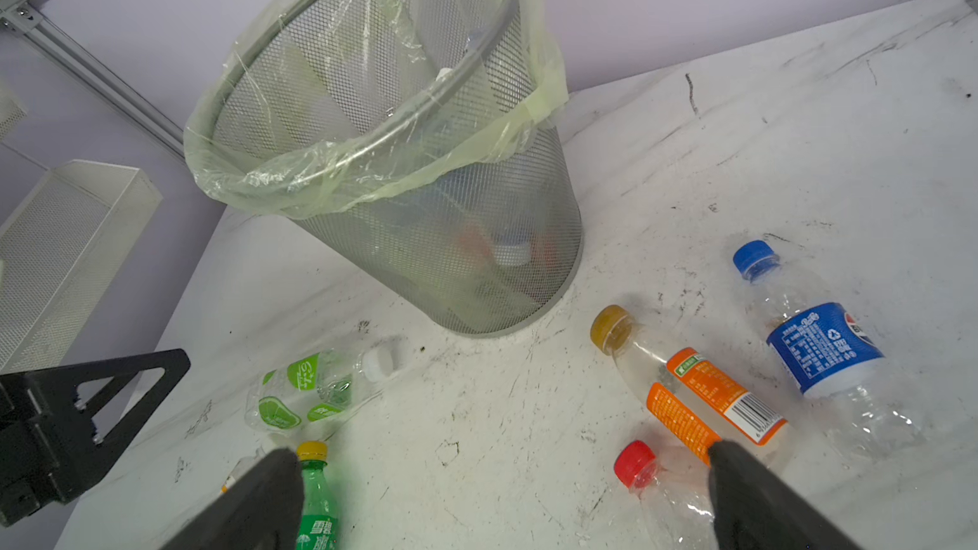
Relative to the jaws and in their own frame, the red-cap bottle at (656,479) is 117 millimeters right, 211 millimeters down and 136 millimeters forward.
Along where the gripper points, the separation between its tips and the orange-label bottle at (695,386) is 162 millimeters.
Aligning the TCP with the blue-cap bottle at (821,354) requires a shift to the right.
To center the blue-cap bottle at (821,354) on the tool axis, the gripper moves 222 millimeters right and 120 millimeters down.
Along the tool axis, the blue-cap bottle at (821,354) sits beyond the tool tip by 158 millimeters.
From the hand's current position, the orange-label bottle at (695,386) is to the right.
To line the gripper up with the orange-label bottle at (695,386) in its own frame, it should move 144 millimeters right and 151 millimeters down.
